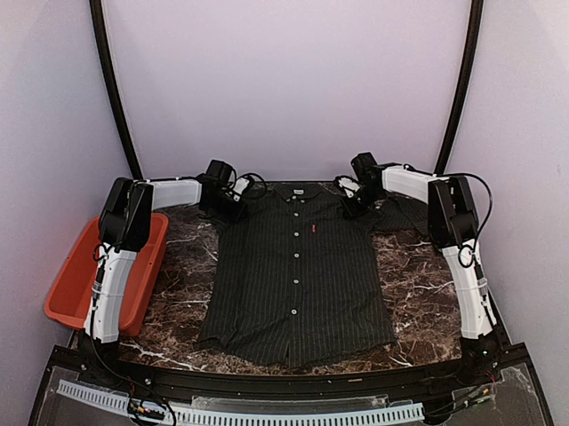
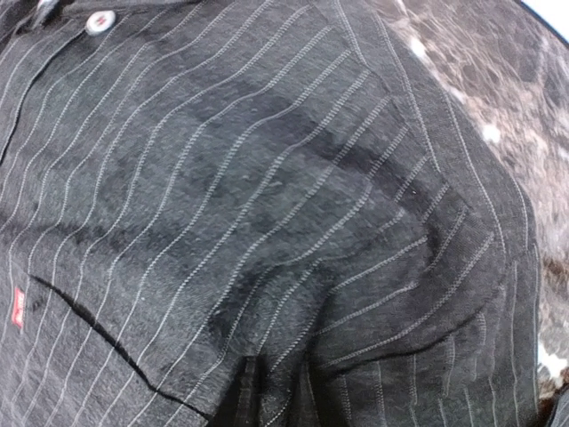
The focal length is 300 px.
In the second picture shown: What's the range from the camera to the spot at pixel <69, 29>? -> 0.096 m
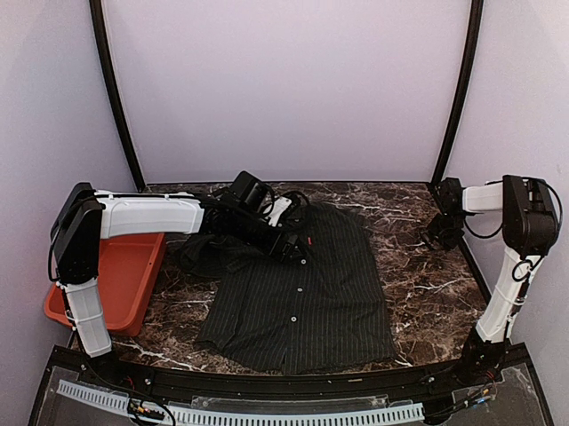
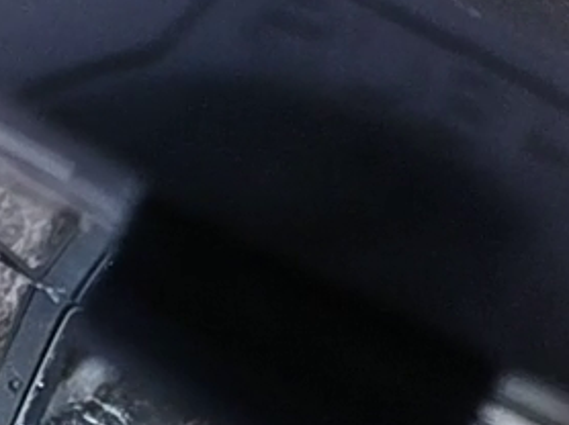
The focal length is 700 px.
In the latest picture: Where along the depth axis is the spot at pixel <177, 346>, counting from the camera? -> 0.097 m
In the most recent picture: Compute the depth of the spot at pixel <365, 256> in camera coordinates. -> 0.087 m
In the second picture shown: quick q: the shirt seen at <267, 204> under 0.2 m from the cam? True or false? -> True
